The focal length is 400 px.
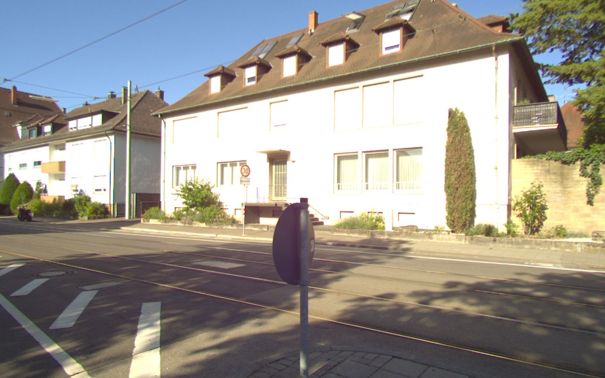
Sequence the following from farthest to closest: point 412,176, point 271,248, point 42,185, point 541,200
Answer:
point 42,185
point 412,176
point 541,200
point 271,248

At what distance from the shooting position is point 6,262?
8444 mm

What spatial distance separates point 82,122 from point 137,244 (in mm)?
29688

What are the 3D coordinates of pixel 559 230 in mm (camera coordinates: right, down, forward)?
(9420, 1486, 15210)

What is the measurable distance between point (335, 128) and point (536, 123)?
28.3ft

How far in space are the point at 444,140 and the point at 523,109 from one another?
10.6 feet

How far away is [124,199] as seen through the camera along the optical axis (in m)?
32.9

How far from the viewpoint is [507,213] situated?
1589 centimetres

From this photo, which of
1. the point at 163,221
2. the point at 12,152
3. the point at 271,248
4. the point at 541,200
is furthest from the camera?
the point at 12,152

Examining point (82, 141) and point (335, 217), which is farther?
point (82, 141)

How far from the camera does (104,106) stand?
4228cm

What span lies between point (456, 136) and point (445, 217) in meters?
3.16

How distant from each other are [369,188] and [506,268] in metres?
9.97

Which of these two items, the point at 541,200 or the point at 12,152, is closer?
the point at 541,200

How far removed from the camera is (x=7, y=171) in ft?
147

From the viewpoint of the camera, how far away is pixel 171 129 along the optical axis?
2777 cm

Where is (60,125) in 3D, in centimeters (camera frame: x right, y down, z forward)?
(-2537, -647, 4115)

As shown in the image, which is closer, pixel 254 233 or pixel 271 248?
pixel 271 248

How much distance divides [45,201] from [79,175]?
158 inches

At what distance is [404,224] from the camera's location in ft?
59.6

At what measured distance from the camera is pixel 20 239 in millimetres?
13919

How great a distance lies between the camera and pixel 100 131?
32.5 m

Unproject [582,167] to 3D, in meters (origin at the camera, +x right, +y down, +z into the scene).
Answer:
(10.29, -0.78, 15.27)
